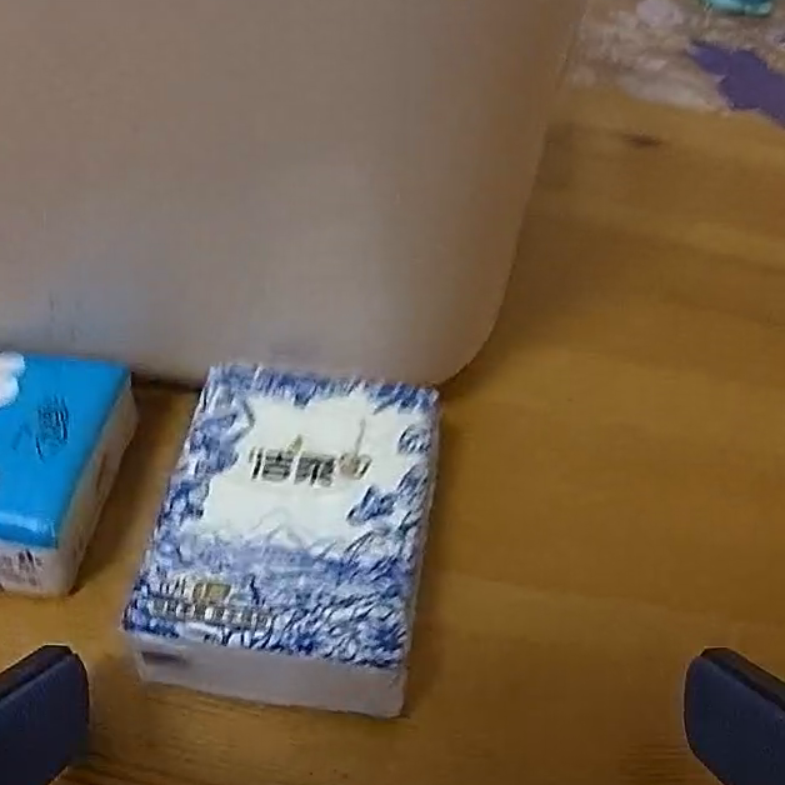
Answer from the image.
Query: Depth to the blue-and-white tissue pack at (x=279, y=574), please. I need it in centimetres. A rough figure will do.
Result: The blue-and-white tissue pack at (x=279, y=574) sits about 15 cm away.
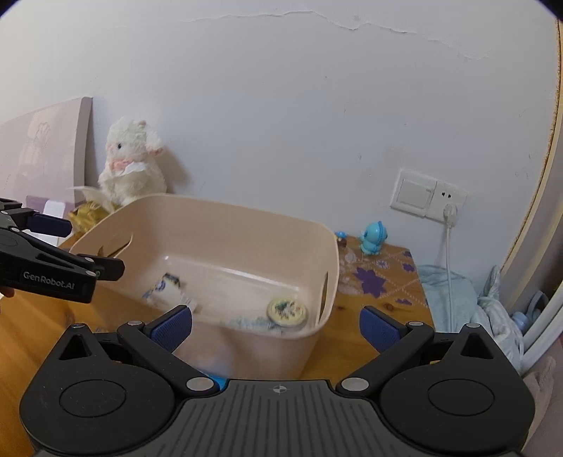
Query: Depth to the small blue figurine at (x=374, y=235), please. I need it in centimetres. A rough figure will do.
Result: The small blue figurine at (x=374, y=235) sits about 50 cm away.
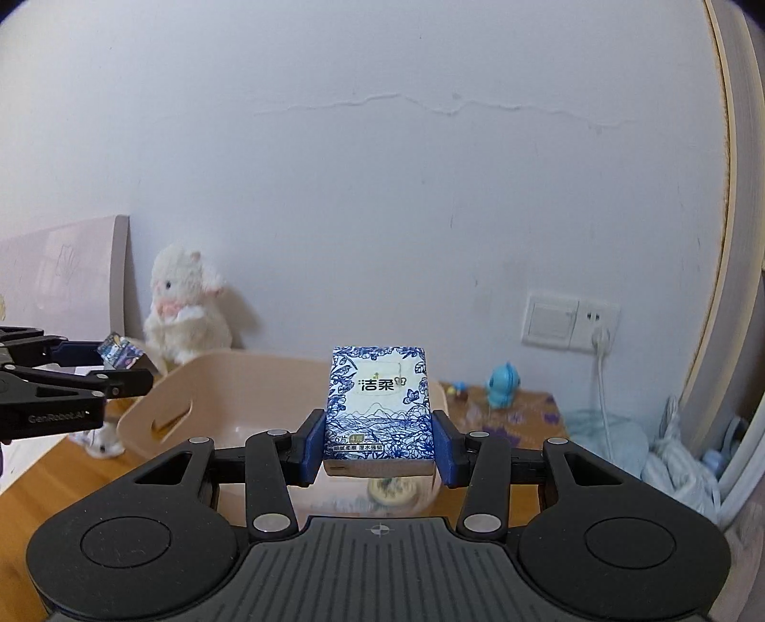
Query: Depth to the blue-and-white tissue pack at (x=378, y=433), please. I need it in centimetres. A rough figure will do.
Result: The blue-and-white tissue pack at (x=378, y=433) sits about 13 cm away.
